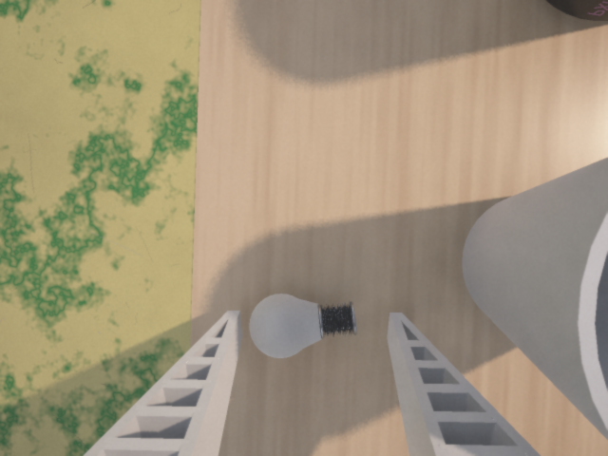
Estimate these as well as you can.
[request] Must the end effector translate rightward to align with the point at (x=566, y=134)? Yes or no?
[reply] yes
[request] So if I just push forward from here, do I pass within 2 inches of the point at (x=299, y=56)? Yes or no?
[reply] no
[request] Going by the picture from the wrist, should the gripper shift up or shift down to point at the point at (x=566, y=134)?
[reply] For the jaws to point directly at the point at (x=566, y=134), the camera frame direction is up.
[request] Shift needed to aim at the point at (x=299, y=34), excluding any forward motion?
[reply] Getting the TCP in line with the point at (x=299, y=34) takes 0.3 inches to the left and 4.2 inches up.
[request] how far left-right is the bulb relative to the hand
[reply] The side offset from the fingertips to the bulb works out to 0.3 inches to the left.
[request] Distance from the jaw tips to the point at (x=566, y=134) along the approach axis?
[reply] To be level with the point at (x=566, y=134), the gripper must still advance 1.6 inches.
